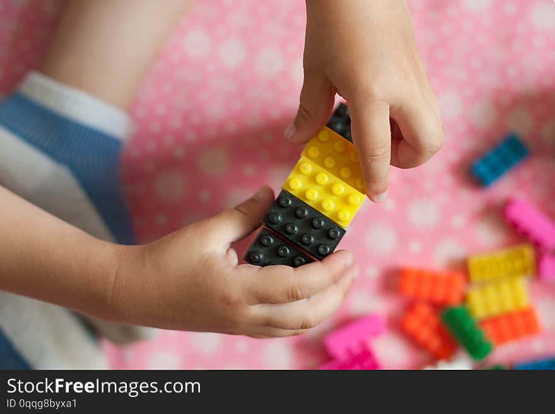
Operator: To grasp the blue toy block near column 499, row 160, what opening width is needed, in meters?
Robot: ~0.013 meters
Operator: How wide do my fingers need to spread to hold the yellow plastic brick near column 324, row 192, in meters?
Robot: ~0.016 meters
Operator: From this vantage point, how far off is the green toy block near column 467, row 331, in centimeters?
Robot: ~41.4 centimeters
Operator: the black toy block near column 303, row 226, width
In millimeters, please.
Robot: ~16 millimeters
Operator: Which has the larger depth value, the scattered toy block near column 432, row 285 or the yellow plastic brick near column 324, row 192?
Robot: the scattered toy block
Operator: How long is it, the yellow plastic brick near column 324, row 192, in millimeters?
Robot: ~31 millimeters
